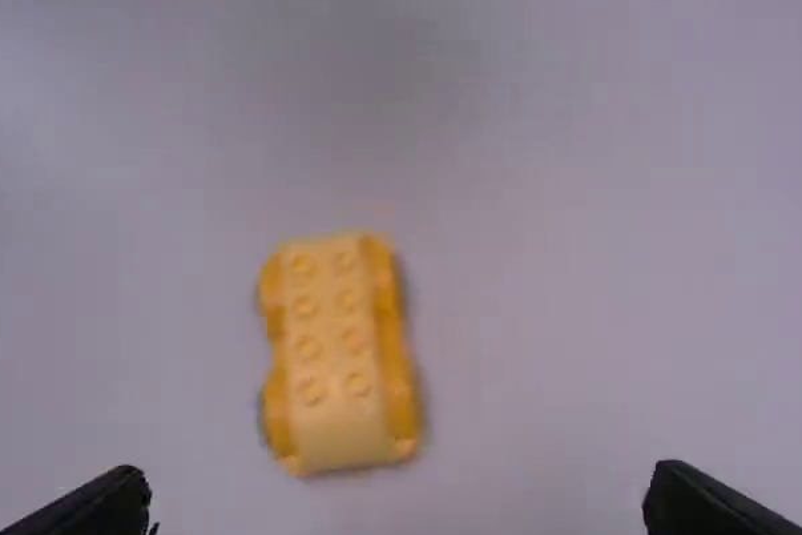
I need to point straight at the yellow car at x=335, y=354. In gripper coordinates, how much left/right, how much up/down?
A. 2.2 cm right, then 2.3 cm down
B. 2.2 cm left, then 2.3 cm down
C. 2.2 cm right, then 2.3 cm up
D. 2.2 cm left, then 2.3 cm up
B.
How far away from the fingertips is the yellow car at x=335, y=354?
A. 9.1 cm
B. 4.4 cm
A.
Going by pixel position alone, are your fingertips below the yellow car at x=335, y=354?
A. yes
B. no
A.
